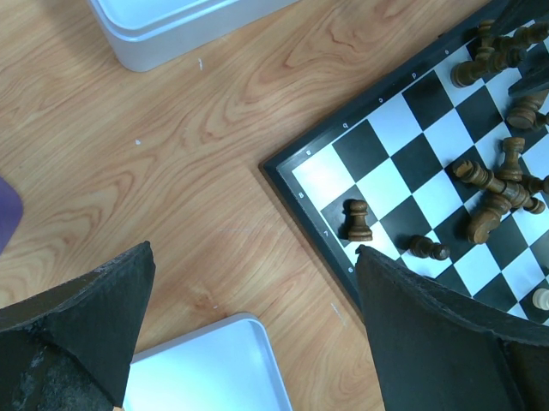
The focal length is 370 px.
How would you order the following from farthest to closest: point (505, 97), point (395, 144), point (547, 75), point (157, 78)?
1. point (505, 97)
2. point (395, 144)
3. point (157, 78)
4. point (547, 75)

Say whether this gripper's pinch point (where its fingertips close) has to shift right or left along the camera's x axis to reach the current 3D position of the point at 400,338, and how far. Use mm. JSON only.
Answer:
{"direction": "right", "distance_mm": 44}

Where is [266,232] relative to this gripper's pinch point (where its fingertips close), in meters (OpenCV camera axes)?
(0.002, 0.000, 0.107)

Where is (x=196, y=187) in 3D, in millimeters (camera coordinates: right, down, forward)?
(-52, -12, 241)

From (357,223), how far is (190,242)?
110mm

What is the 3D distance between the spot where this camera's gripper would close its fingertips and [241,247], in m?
0.104

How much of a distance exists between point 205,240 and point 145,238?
0.038 metres

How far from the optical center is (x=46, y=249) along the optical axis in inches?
8.60

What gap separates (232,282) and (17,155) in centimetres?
15.4

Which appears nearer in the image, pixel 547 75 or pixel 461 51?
pixel 547 75

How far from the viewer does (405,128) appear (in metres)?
0.262

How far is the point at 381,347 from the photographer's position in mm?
121

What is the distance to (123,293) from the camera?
0.366ft

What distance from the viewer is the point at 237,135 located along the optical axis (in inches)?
9.71

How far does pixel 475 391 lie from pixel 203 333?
0.194m

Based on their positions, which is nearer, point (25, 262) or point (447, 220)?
point (25, 262)

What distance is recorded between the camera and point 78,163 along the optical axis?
0.724 ft

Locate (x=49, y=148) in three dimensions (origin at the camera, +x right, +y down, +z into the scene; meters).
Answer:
(-0.135, -0.034, 0.215)

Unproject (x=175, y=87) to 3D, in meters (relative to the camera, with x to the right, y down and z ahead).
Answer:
(-0.063, -0.075, 0.234)

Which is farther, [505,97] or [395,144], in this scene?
[505,97]

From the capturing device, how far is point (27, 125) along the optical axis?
212mm

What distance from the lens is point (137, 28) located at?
16.8 cm

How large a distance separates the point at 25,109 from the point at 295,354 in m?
0.238

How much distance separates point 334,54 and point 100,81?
157 millimetres

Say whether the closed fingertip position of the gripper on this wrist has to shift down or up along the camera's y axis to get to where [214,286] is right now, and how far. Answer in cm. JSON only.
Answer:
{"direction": "down", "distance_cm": 3.6}

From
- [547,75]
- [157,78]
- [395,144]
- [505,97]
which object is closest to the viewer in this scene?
[547,75]

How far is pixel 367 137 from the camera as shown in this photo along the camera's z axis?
0.836ft
